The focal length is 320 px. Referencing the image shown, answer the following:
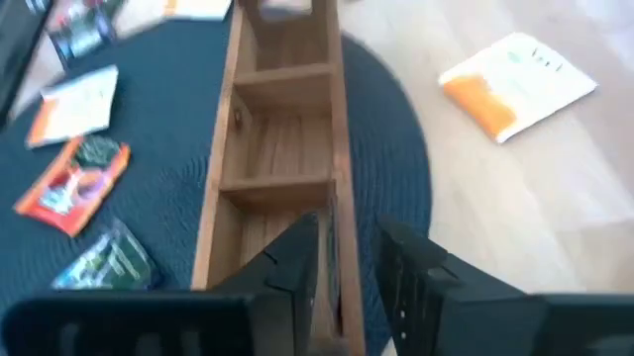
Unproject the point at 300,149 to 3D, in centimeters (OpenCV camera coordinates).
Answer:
(-1.1, -1.8, 22.4)

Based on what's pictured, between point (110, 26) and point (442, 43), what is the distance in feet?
1.124

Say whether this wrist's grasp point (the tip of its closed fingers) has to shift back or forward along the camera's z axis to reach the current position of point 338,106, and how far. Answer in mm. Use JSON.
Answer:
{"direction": "forward", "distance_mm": 78}

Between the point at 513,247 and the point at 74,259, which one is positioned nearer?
the point at 513,247

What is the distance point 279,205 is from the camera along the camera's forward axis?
193 millimetres

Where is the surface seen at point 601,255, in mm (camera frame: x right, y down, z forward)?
(153, 43, 171)

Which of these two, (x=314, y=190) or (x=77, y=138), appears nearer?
(x=314, y=190)

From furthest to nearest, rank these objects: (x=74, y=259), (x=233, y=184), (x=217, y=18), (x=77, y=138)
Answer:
(x=217, y=18) → (x=77, y=138) → (x=74, y=259) → (x=233, y=184)

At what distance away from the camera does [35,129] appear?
288mm

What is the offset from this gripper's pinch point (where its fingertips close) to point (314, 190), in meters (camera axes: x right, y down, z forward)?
(-0.012, -0.010, 0.068)

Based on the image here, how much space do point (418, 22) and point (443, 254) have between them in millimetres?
256

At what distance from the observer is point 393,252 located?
0.270 ft

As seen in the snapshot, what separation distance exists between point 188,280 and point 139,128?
143 millimetres

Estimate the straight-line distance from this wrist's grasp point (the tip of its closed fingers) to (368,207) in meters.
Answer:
0.098

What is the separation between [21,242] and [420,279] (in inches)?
11.61

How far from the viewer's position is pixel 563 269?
171 mm

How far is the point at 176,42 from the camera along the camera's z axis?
31.5cm

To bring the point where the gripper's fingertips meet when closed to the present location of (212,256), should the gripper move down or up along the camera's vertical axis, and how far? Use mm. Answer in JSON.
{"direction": "down", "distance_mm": 22}

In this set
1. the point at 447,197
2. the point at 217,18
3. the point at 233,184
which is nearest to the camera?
the point at 233,184

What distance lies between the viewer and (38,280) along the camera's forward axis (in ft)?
0.719

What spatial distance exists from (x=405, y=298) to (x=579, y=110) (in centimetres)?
21.7

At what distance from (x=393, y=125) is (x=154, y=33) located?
26.7 centimetres

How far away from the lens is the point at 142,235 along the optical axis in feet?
0.733

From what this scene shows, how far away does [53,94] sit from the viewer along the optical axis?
30.5cm

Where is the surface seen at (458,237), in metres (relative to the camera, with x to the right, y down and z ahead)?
(0.083, 0.037, 0.189)

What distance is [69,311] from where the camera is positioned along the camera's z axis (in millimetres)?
34

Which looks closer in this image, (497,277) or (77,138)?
(497,277)
